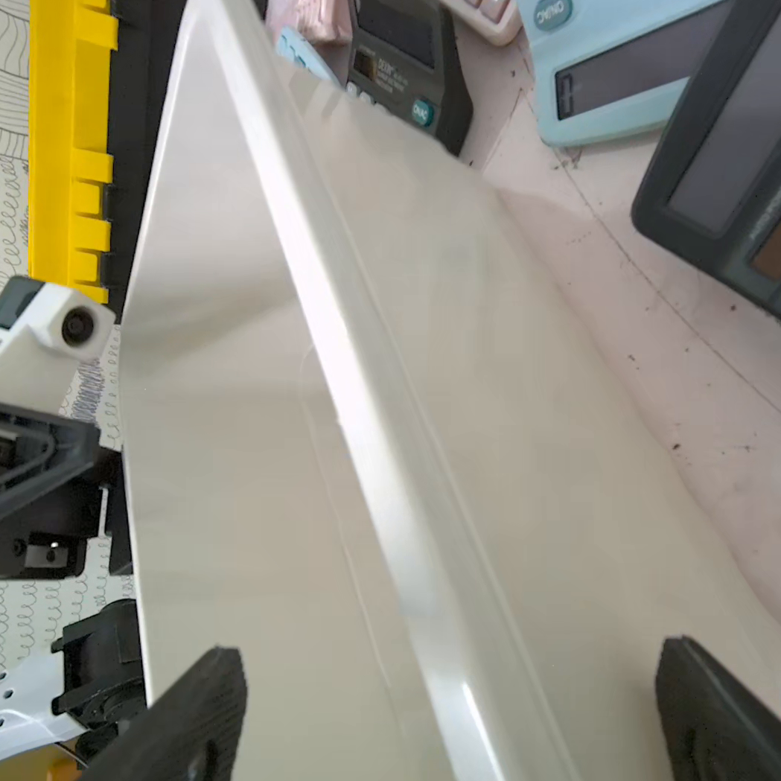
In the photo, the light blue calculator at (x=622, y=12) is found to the right of the gripper.
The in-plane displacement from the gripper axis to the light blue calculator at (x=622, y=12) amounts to 6.5 centimeters to the right and 12.1 centimeters up.
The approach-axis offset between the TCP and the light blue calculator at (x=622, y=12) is 16.5 centimeters.
